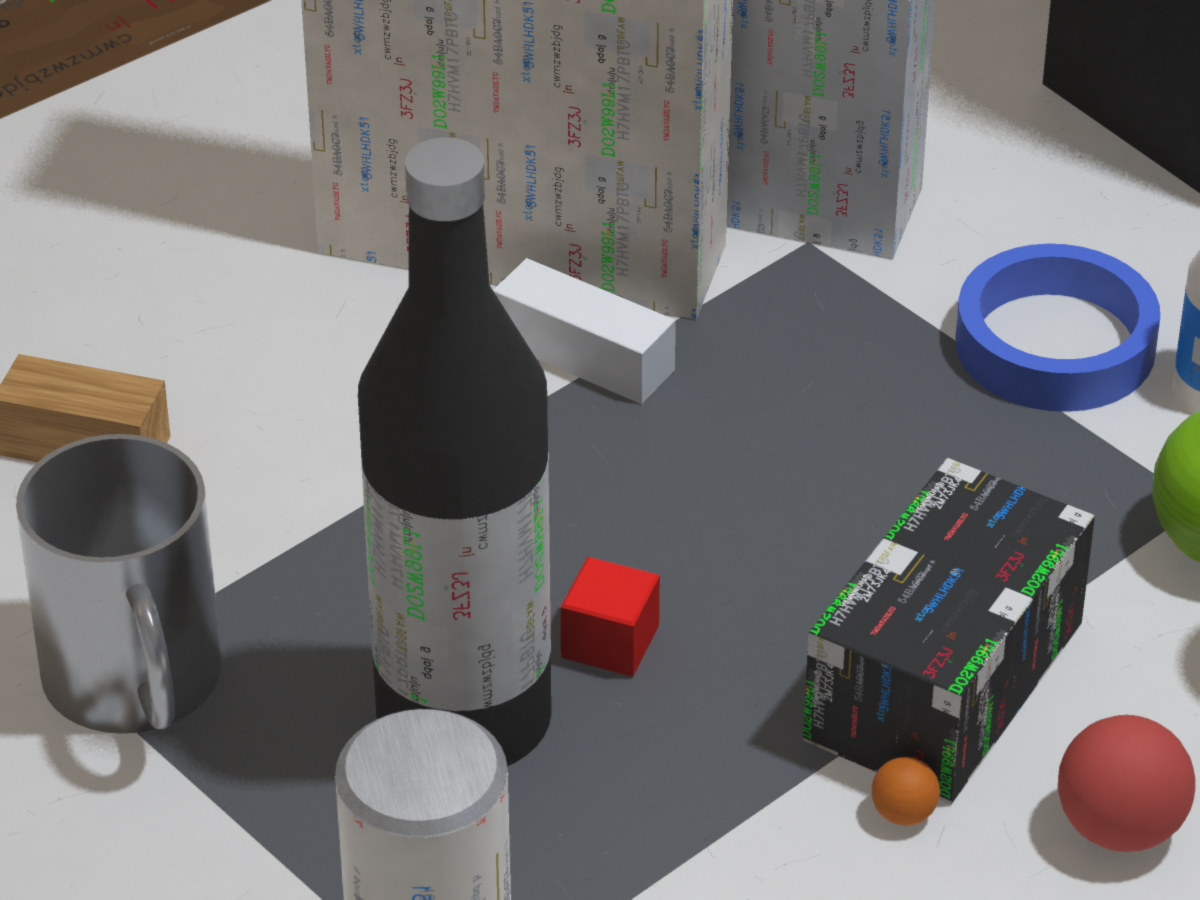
1. Check which of the block located at <589, 330> and the ball located at <1126, 783> is farther from the camera. Answer in JSON.
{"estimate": "block"}
2. Is the mug located at <124, 609> less than 0.78 meters out from the lens? Answer in JSON.
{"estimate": false}
3. Let me know the depth of the spot at pixel <466, 48>. Use m. Round it. Answer in JSON.
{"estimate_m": 1.7}
4. At what distance from the camera does the spot at pixel <480, 833> appear (m)? Round it. Answer in JSON.
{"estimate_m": 1.4}
5. what depth is the spot at pixel <1052, 893> at
Use m. Round it. Answer in JSON.
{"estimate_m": 1.5}
6. Find the depth of the spot at pixel <322, 375>. Use m. Round it. Answer in JSON.
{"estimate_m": 1.8}
7. Can you estimate how far the ball located at <1126, 783> is from the block located at <589, 330> (m)? Round it. Answer in JSON.
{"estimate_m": 0.4}
